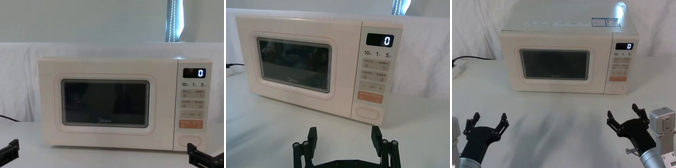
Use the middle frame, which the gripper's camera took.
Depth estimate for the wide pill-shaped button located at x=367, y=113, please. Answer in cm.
34.8 cm
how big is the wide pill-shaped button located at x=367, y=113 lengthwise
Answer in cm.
5.8 cm
